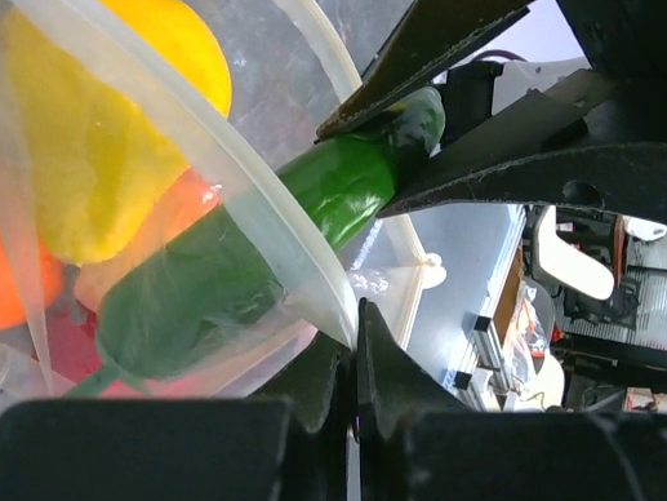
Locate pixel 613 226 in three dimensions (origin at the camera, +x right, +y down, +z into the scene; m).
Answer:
(1.884, -0.161, 3.301)

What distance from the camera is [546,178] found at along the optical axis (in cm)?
11.1

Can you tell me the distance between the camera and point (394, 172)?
0.491 feet

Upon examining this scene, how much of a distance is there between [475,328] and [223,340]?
0.82 metres

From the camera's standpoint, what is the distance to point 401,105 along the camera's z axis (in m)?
0.16

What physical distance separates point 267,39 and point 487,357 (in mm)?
728

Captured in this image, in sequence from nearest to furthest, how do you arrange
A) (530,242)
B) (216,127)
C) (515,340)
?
(216,127) < (515,340) < (530,242)

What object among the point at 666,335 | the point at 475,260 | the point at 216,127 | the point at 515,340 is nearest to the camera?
the point at 216,127

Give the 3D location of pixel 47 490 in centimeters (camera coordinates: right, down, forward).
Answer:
(-1.7, 1.5, 3.1)

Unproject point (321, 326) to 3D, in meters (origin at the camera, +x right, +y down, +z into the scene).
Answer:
(-0.002, 0.016, 0.109)

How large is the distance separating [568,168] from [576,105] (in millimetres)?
22

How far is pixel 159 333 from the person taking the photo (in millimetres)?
119

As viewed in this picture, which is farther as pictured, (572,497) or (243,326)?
(243,326)

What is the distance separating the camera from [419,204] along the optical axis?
0.480ft

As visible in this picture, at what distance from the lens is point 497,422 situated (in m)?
0.03

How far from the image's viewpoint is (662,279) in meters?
3.99

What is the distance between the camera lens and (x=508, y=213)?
39.23 inches

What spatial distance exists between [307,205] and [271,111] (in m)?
0.30

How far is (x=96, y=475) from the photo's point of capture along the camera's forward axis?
0.03 metres

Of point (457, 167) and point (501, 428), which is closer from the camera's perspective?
point (501, 428)

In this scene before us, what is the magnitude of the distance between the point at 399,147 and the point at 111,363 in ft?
0.32

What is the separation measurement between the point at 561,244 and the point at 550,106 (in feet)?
10.43
